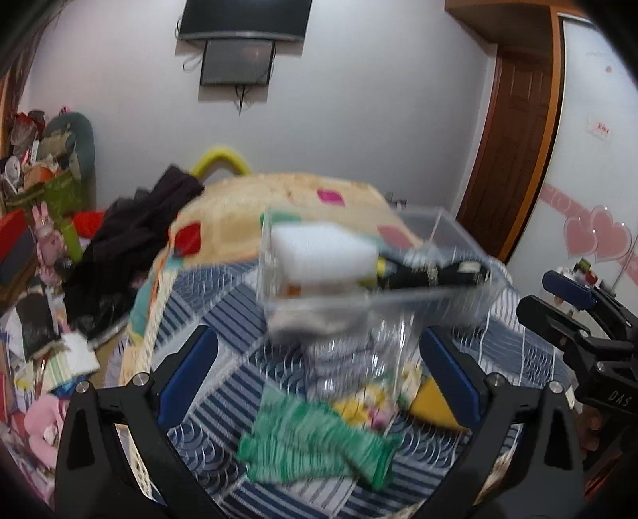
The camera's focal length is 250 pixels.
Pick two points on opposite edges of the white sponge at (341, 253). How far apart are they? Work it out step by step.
Real span ≈ 9.0 cm
Opposite edges: (274, 254), (378, 253)
Span in the image = √((378 - 274)² + (254 - 253)²) = 104 px
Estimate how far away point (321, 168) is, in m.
1.592
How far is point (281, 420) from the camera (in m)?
0.150
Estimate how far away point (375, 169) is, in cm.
171.2
